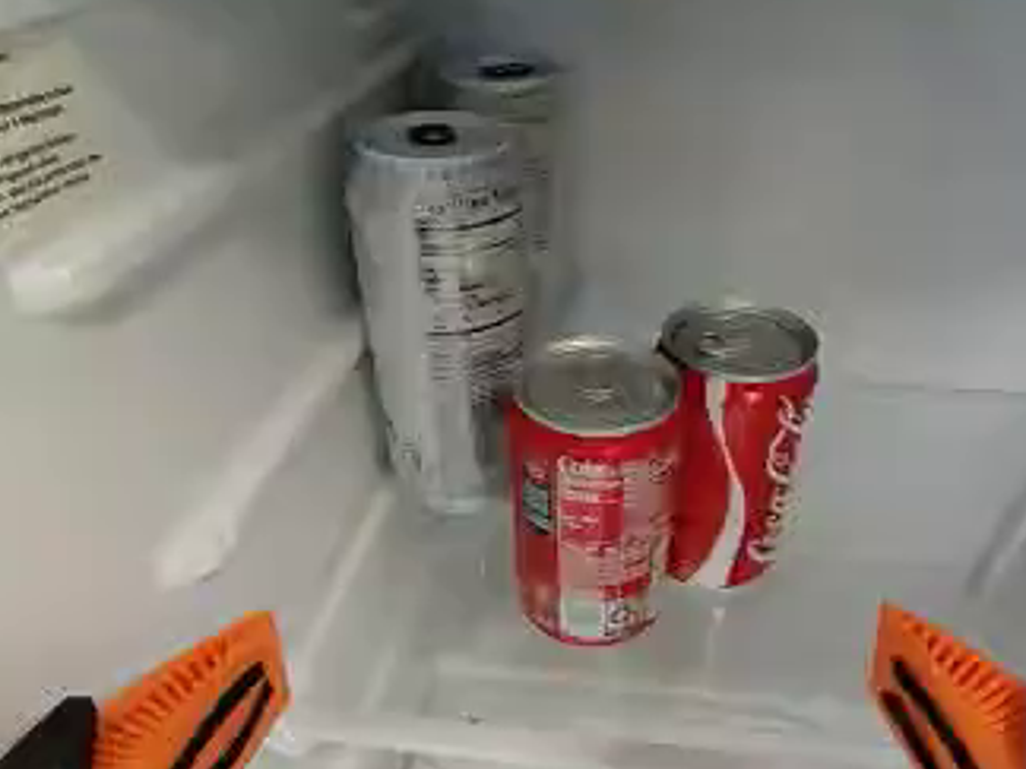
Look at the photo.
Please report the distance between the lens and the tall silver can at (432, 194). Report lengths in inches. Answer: 10.0 in, roughly.
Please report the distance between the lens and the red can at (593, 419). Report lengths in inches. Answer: 9.3 in, roughly.
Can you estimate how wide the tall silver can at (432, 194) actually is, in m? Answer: 0.060 m
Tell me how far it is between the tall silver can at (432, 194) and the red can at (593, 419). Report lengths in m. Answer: About 0.096 m apart.
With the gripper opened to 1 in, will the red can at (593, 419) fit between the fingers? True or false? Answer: false
